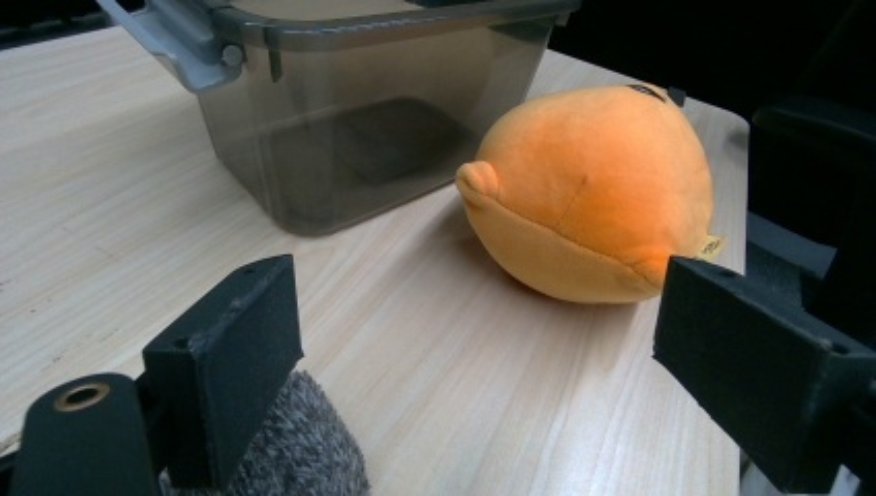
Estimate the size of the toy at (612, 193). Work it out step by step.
Physical size ~ 12.8 cm
Opposite edges: (464, 203), (712, 188)
Size in the image = sqrt((712 - 464)**2 + (203 - 188)**2) = 248 px
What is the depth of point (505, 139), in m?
0.224
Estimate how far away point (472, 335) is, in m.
0.238
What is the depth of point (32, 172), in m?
0.278
